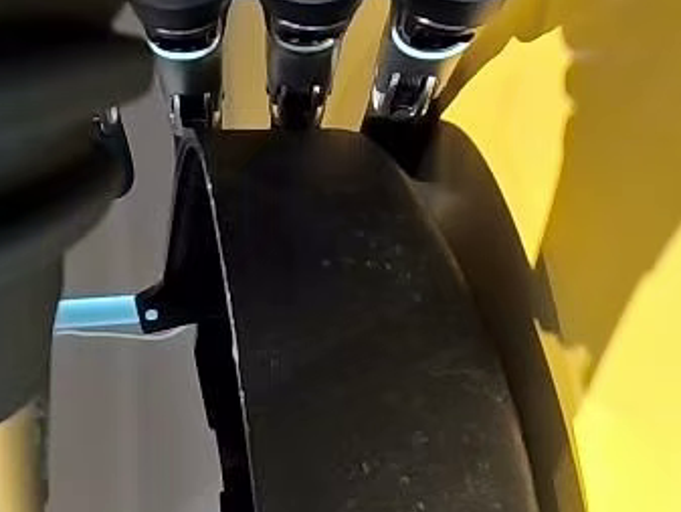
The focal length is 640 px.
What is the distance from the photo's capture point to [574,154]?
0.161 m

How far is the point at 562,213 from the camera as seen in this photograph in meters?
0.164

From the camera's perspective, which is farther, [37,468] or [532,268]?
[532,268]

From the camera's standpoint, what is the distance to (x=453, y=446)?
0.101 metres

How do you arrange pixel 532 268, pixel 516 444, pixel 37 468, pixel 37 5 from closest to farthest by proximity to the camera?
pixel 37 5 → pixel 37 468 → pixel 516 444 → pixel 532 268

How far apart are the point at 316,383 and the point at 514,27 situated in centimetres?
13.4

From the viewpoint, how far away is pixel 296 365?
3.91 inches

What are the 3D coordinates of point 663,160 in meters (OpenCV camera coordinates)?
(0.067, -0.019, 0.145)

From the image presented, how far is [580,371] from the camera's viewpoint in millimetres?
159

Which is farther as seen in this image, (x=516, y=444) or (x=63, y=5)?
(x=516, y=444)

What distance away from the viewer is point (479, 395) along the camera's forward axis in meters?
0.107

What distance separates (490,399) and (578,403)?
58 mm

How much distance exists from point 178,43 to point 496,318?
8.3 cm

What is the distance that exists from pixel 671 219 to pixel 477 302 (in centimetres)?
5.1

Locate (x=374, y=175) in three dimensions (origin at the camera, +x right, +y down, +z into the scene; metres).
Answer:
(0.006, -0.015, 0.124)

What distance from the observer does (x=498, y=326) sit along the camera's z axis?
4.84 inches

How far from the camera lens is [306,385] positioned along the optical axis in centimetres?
9.8

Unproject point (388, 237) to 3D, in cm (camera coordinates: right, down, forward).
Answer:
(0.9, -0.3, 11.7)

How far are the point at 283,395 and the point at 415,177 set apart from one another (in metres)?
0.063

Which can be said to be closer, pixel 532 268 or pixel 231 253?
pixel 231 253

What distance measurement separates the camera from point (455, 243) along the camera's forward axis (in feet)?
0.425

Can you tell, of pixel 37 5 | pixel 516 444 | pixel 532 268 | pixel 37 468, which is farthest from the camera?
pixel 532 268

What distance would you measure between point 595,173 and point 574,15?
4.5 cm
